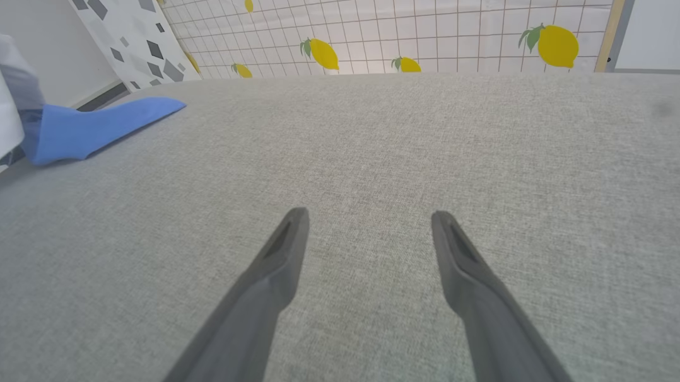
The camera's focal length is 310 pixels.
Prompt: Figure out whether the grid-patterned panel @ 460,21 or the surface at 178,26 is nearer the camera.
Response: The grid-patterned panel @ 460,21 is closer.

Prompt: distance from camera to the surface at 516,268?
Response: The depth is 12.2 cm.

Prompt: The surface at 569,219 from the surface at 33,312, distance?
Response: I'd say 27.9 cm.

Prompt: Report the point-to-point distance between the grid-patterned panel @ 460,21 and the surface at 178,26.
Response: Around 89.8 cm, point to point.

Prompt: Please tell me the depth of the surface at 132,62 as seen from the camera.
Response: Somewhere near 128.6 cm.

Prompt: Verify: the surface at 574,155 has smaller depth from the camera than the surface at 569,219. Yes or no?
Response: No

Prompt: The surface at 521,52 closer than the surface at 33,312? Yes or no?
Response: No

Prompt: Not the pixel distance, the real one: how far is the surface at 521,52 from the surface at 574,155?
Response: It comes to 60.6 cm.

